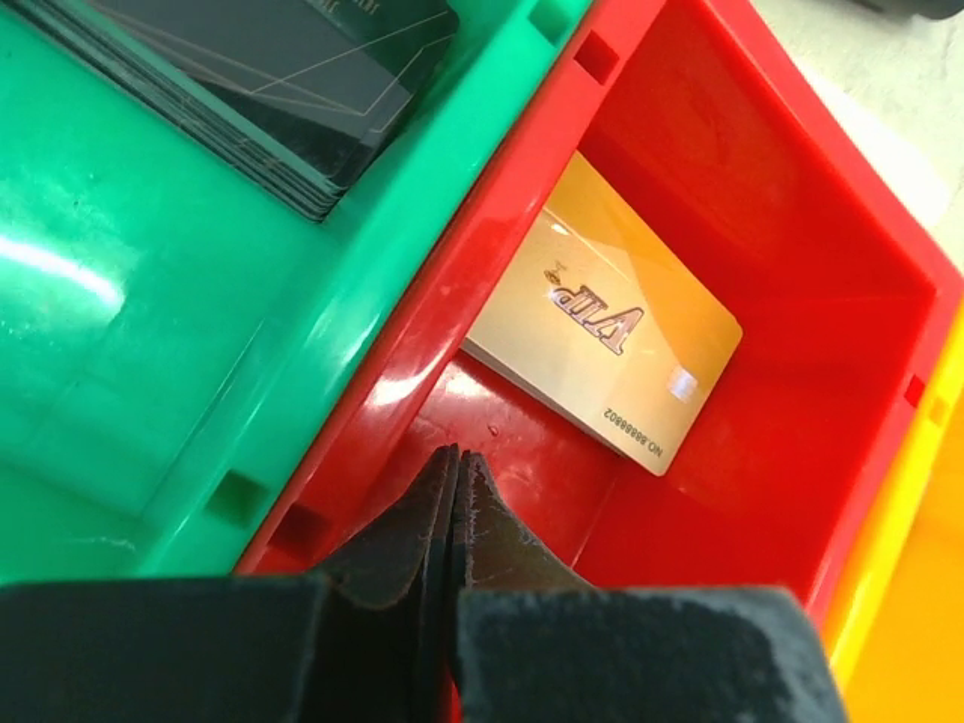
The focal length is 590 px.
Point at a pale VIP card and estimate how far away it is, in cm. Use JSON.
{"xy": [597, 320], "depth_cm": 16.3}
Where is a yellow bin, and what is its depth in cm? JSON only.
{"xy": [895, 621], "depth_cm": 21.6}
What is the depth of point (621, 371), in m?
0.167
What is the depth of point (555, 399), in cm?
16.1
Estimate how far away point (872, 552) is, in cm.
13.4
